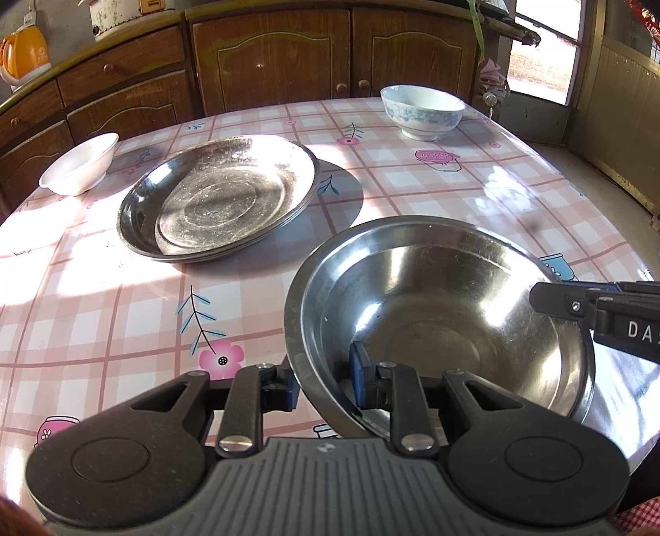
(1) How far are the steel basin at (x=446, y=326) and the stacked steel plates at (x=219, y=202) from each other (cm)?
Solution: Somewhere around 25.1 centimetres.
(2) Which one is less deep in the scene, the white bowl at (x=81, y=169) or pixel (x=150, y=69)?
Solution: The white bowl at (x=81, y=169) is nearer the lens.
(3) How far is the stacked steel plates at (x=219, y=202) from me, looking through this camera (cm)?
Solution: Around 30.3 centimetres.
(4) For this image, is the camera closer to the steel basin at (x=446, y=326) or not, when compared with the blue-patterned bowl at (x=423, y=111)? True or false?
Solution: true
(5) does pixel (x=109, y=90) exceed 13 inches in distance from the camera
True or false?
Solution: true
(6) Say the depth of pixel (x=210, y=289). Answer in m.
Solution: Looks like 0.233 metres.
